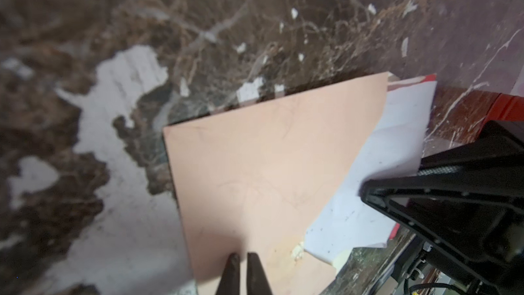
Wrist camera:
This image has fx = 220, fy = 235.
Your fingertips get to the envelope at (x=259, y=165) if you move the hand 1 centimetre to the right, 4 centimetres up and 1 centimetre forward.
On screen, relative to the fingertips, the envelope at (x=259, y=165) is higher.
